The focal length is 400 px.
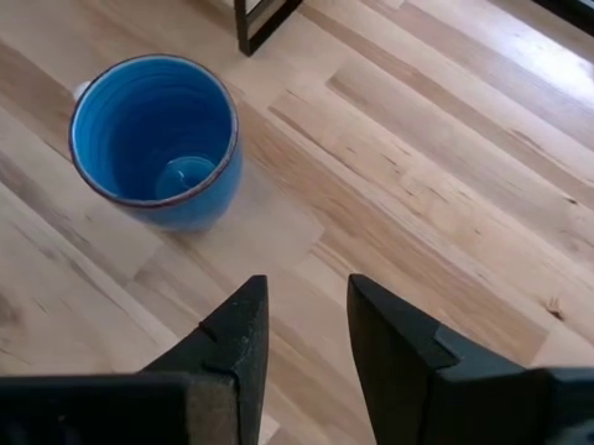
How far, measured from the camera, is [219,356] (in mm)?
63

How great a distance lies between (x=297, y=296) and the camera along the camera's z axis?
28.8cm

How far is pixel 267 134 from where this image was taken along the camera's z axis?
31.9cm

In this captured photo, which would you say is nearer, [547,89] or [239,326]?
[239,326]

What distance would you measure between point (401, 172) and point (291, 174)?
3.36 inches

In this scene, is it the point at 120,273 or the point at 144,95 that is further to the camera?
the point at 120,273

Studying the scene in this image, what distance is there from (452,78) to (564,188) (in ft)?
0.406

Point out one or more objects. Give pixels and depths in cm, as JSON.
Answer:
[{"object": "blue mug", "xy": [156, 130], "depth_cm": 26.1}]

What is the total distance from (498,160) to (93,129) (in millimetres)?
292

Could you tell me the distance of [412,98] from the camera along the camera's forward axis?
335 mm

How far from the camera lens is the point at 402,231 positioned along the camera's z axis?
306mm

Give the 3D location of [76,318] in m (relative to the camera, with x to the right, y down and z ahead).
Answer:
(-0.155, 0.067, 0.274)

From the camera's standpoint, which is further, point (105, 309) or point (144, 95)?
point (105, 309)

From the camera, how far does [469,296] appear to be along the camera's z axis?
11.68 inches

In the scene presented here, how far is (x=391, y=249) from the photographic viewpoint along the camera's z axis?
0.302 metres

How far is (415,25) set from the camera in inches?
13.93

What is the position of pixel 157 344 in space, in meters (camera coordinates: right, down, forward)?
(-0.097, 0.084, 0.273)

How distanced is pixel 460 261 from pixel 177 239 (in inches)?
8.22
